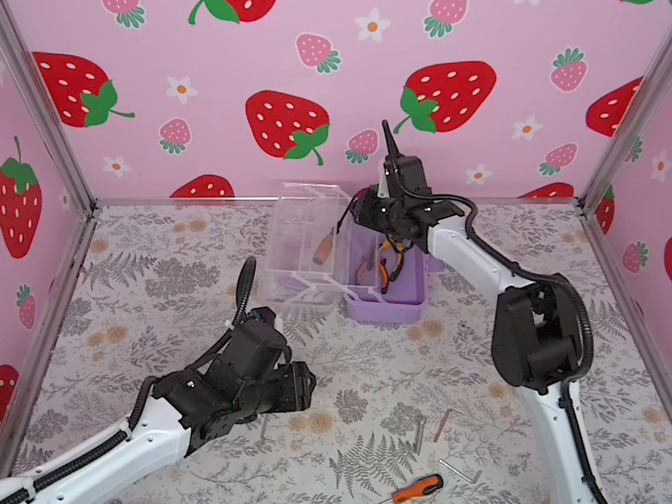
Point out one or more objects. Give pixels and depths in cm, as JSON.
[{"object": "red hex key", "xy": [438, 433], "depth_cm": 89.4}, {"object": "silver hex key", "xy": [448, 466], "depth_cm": 85.7}, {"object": "small orange handled screwdriver", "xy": [435, 481], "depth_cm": 82.5}]
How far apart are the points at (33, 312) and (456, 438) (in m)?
0.842
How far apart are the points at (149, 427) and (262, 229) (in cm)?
68.7
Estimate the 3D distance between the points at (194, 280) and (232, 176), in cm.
27.7
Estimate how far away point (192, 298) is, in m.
1.075
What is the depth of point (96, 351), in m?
0.999
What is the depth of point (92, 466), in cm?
48.1
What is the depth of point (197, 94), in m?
1.067
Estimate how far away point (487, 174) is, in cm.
122.8
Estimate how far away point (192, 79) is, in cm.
104.0
